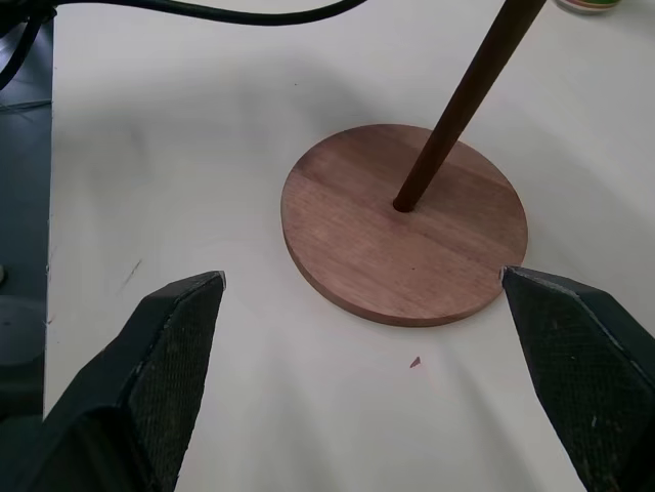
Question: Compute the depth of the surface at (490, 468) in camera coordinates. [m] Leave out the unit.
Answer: 0.162

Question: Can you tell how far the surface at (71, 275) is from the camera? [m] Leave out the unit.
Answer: 0.207

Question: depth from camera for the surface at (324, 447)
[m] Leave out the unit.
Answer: 0.166

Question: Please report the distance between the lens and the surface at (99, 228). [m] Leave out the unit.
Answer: 0.223

